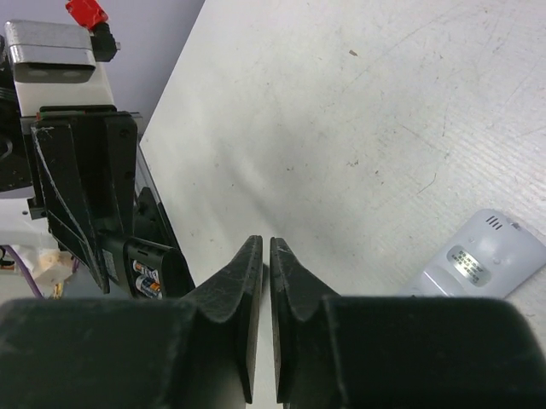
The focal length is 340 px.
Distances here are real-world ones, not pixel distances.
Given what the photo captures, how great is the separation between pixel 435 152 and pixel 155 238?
0.433 meters

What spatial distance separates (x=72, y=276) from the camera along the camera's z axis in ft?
2.846

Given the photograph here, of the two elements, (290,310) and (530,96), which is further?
(530,96)

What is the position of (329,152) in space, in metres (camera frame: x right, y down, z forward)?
(0.057, -0.049, 0.326)

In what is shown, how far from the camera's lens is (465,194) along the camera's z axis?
231 mm

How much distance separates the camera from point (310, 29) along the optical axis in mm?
376

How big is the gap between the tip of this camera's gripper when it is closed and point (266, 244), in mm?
221

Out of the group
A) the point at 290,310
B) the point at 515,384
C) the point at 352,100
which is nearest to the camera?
the point at 515,384

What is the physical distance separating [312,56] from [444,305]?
0.374 meters

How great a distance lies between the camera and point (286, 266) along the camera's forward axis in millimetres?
107

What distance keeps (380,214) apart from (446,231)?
0.175ft

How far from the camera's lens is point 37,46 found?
0.187 m

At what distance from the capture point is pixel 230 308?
74 mm

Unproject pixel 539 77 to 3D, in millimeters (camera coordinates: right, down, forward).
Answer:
(171, -80, 211)

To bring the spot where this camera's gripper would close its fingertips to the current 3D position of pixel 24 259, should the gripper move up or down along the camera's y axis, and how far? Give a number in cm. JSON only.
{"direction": "down", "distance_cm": 11.7}

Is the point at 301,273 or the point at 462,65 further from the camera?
the point at 462,65

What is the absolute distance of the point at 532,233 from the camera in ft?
0.655

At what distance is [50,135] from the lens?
0.215 metres

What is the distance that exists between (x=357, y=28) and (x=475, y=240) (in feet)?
0.766

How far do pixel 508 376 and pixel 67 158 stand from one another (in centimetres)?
25.5

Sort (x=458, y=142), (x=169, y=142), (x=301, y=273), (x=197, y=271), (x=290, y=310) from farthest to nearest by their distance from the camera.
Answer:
(x=169, y=142), (x=197, y=271), (x=458, y=142), (x=301, y=273), (x=290, y=310)

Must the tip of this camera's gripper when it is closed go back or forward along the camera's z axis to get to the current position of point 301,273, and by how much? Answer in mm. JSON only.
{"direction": "back", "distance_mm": 49}

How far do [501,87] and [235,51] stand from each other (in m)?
0.361

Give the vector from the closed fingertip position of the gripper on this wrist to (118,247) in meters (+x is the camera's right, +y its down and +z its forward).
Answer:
(-0.090, 0.008, 0.053)

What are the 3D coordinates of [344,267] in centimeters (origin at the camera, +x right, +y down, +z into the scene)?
(6.3, 5.5, 29.2)

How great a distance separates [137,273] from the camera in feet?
0.587

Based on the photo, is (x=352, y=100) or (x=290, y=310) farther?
(x=352, y=100)
